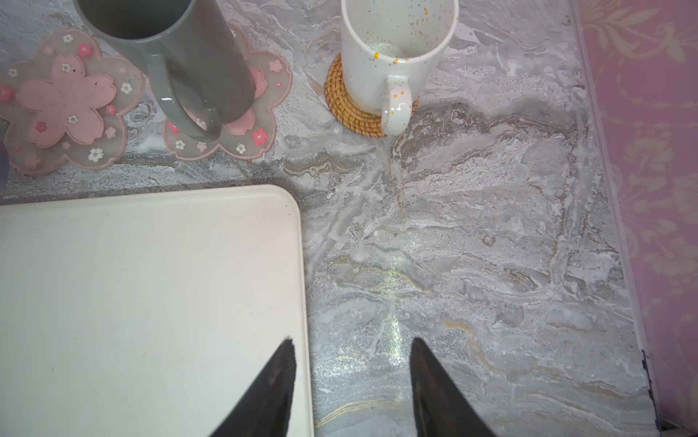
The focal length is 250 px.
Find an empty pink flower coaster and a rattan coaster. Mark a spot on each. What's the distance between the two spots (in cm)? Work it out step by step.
Empty pink flower coaster: pixel (64, 98), depth ≈ 26.4 cm
Rattan coaster: pixel (351, 109), depth ≈ 27.3 cm
Offset across the image ≈ 30.9 cm
Depth offset = 27.3 − 26.4 = 0.9 cm
Distance = √(offset across the image² + depth offset²) = √(30.9² + 0.9²) = 30.9 cm
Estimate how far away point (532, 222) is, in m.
0.274
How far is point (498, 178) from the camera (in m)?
0.278
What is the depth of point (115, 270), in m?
0.247
